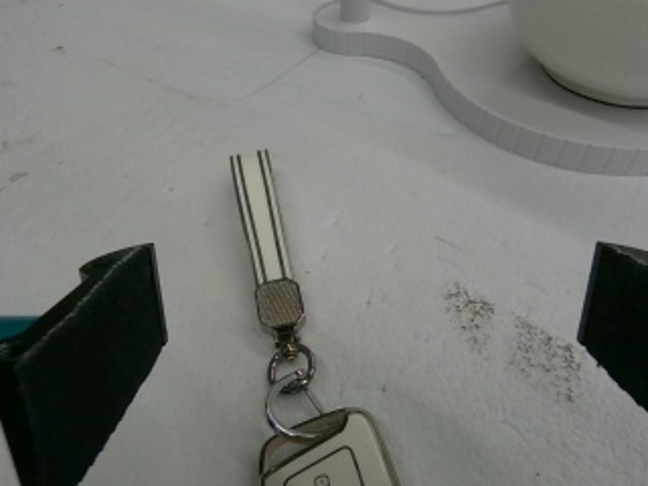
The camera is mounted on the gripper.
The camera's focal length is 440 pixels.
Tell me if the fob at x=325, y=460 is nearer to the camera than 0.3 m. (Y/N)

Y

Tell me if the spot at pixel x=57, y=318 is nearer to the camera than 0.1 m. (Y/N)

Y

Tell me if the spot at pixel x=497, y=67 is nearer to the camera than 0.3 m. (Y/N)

Y

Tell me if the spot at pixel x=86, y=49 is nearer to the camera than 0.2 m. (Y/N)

N

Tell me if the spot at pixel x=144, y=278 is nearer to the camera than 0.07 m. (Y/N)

N

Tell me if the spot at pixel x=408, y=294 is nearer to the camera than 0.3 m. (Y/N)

Y

